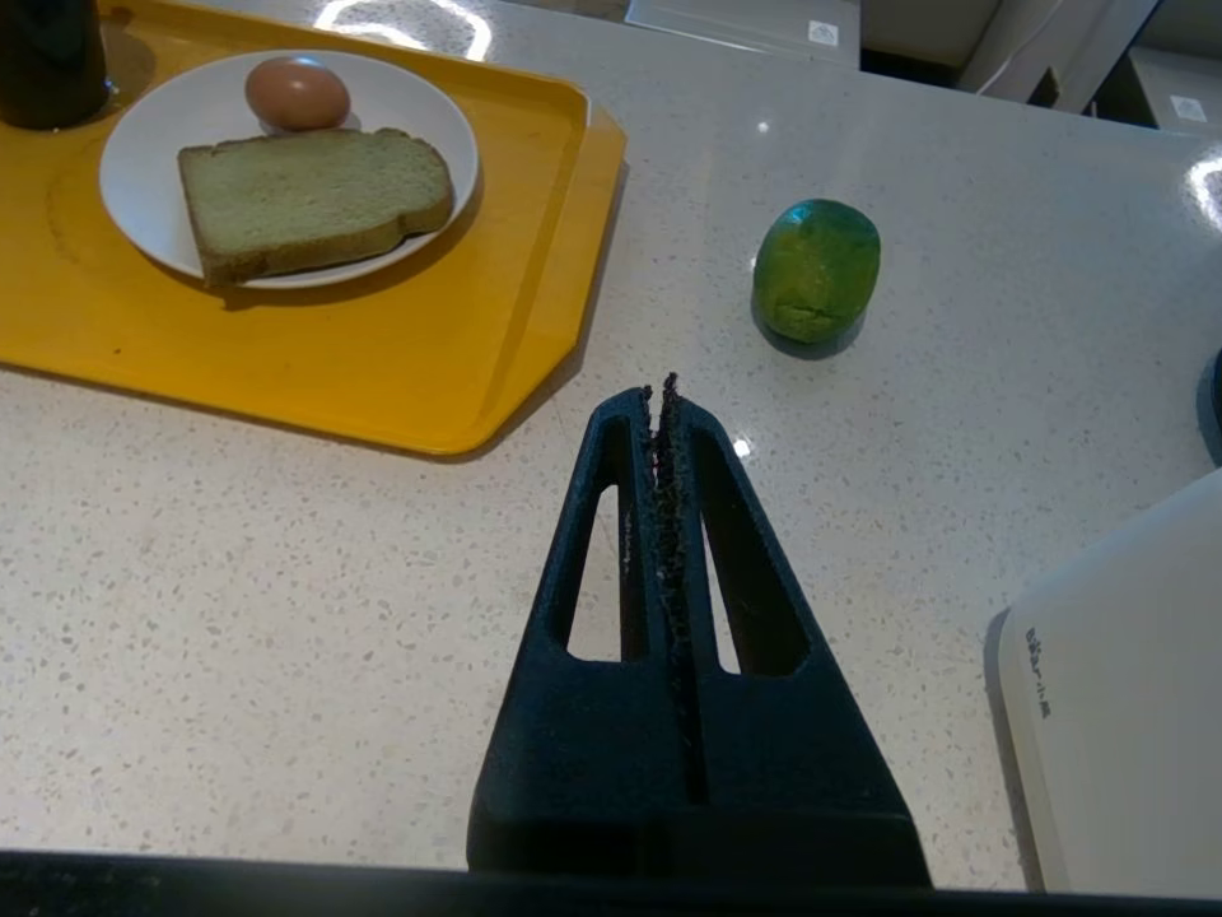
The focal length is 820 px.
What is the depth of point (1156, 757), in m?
0.255
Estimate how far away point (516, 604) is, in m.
0.349
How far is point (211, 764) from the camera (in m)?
0.308
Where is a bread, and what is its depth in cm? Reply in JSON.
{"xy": [311, 199], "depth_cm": 43.0}
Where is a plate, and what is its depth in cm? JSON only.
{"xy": [192, 112], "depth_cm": 47.2}
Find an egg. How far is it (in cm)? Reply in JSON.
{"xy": [294, 91], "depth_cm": 45.6}
